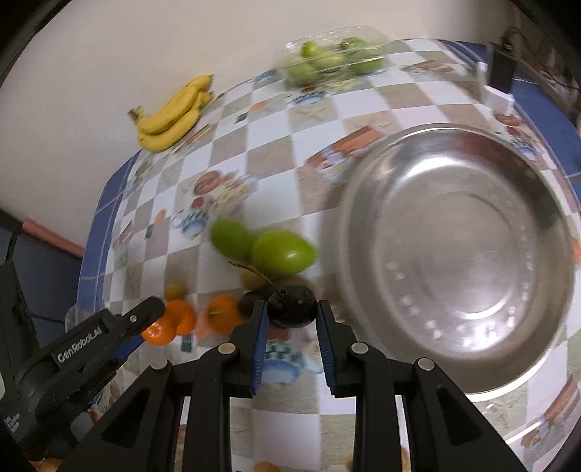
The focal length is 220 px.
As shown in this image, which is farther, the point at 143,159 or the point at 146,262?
the point at 143,159

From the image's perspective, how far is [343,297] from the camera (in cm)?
17.7

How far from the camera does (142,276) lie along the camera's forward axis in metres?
0.294

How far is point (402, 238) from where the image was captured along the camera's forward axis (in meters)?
0.171

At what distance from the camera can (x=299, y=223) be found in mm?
215

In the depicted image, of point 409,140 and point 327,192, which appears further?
point 327,192

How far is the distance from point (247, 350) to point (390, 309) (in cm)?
12.2

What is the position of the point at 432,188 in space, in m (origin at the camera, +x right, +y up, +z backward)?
(0.133, 0.057, -0.171)

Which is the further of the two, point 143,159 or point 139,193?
point 143,159

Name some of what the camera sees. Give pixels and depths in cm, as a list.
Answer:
- dark plum [293, 307]: 12.0 cm

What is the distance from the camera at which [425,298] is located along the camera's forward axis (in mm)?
149

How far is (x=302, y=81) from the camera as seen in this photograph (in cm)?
28.0

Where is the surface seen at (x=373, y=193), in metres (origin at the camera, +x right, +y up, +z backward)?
(0.072, 0.048, -0.177)

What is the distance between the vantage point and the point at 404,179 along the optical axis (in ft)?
0.592

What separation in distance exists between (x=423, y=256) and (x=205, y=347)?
229 mm

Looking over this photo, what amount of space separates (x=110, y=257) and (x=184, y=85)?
420 millimetres

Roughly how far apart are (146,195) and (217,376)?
0.429 metres

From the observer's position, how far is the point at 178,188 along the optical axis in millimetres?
320
